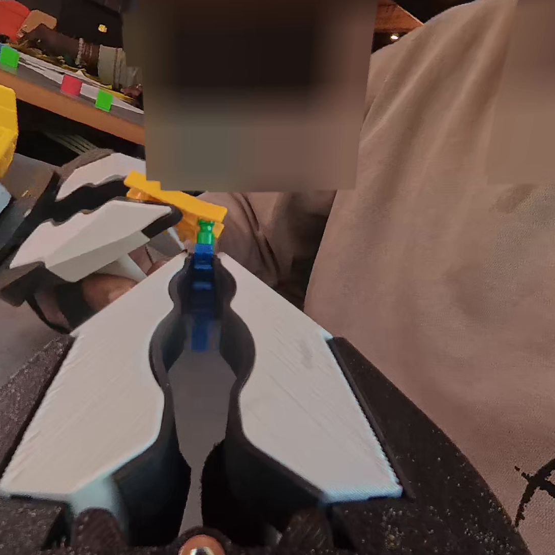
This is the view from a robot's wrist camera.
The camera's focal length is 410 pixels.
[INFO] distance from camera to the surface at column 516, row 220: 0.273 metres
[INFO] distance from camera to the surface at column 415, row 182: 0.331 metres
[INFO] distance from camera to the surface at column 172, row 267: 0.120 metres
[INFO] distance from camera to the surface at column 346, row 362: 0.092 metres
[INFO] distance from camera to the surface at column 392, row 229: 0.335 metres
